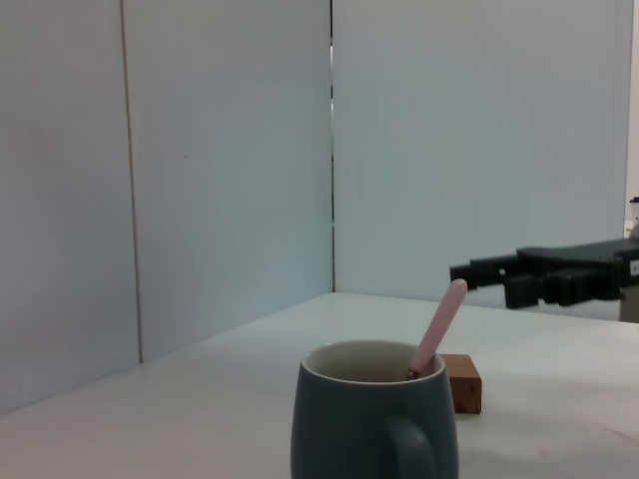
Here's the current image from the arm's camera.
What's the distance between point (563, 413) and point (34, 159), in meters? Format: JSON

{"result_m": 0.475}

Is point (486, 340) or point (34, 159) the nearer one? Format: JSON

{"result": "point (34, 159)"}

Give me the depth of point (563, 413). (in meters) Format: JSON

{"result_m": 0.481}

